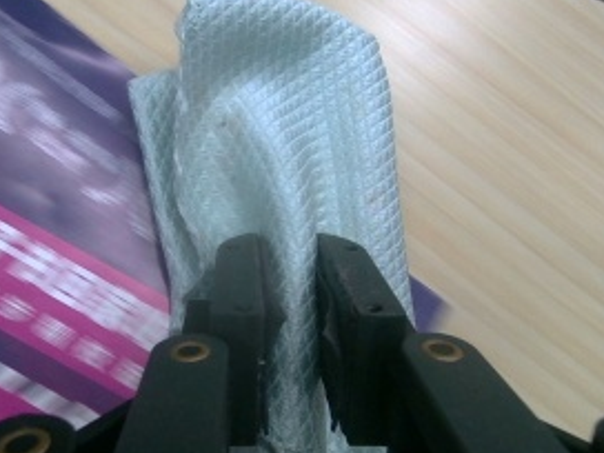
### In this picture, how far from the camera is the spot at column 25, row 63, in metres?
Around 0.119 m

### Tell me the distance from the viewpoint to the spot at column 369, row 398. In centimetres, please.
Around 7.5 cm

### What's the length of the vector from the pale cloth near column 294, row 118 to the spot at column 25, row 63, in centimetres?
Around 7.3 cm

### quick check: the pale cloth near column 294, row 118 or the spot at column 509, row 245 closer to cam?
The pale cloth near column 294, row 118

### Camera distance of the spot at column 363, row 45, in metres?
Around 0.117 m

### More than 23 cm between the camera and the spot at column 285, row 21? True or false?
False

